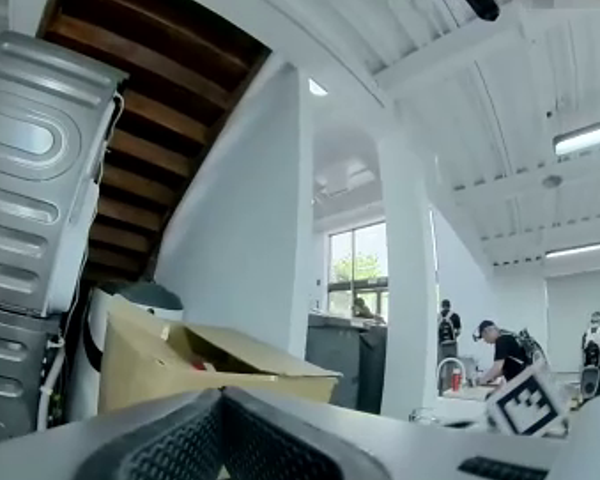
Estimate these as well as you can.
Input: Compute the depth of the spot at (358, 69) in camera coordinates. Answer in feet. Number only.
Output: 5.1
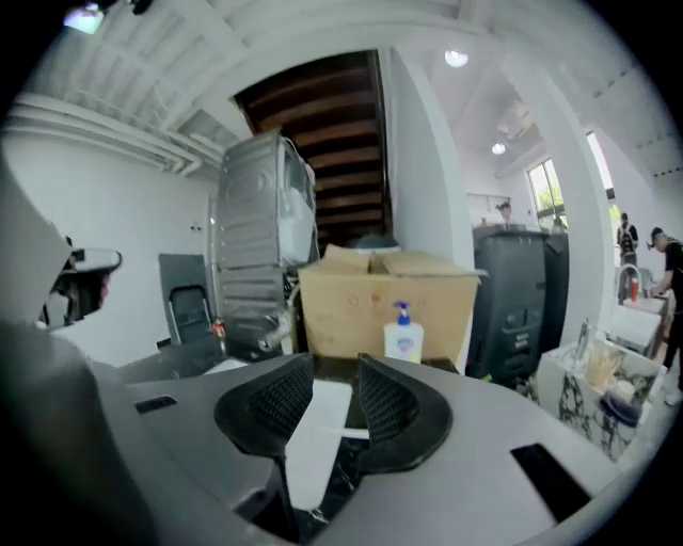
Input: Compute the depth of the spot at (435, 134) in camera coordinates. Answer in feet. Number only.
Output: 1.8
